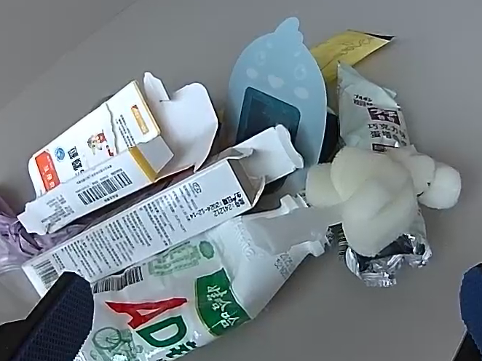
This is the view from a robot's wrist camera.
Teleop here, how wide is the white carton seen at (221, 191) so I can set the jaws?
0.027 m.
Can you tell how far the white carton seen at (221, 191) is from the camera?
0.212 m.
